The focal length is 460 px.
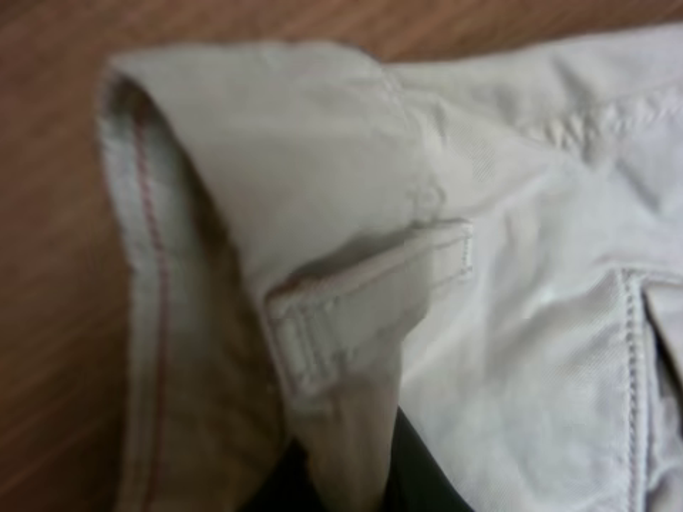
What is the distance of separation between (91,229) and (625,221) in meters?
0.160

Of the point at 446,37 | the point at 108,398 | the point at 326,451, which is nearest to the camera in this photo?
the point at 326,451

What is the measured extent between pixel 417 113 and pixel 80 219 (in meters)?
0.099

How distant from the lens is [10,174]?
12.3cm

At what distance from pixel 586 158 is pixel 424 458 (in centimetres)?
12.3

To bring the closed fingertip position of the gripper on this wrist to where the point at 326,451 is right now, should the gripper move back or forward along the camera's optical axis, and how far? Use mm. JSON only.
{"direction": "back", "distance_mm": 19}

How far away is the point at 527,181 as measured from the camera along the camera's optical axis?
145mm

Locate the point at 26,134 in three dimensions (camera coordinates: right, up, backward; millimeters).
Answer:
(-83, 32, -125)

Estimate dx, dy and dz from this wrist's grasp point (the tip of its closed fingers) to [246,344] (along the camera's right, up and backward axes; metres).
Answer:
(-0.029, 0.010, -0.032)

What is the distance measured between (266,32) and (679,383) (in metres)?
0.165

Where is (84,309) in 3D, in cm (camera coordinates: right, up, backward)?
(-6.6, -1.4, -12.0)

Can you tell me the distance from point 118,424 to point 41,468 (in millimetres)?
19

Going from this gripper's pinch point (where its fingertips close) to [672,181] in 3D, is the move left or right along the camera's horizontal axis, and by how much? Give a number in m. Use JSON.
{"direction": "right", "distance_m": 0.108}

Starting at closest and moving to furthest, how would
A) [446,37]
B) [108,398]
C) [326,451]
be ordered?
[326,451] < [108,398] < [446,37]

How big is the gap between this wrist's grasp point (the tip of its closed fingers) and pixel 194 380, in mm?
54

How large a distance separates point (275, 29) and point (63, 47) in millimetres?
58

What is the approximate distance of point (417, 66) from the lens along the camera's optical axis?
13.8cm

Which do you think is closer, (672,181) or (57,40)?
(57,40)

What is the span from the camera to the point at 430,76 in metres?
0.139

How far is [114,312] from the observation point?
0.122m

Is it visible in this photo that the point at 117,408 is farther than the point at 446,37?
No

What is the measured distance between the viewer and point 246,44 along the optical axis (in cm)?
13.4

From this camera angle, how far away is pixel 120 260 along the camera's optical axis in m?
0.124

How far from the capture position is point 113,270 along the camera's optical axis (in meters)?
0.123

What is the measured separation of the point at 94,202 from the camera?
12.5 cm

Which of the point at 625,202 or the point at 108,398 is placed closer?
the point at 108,398

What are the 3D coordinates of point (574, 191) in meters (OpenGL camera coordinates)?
(0.076, 0.021, -0.147)
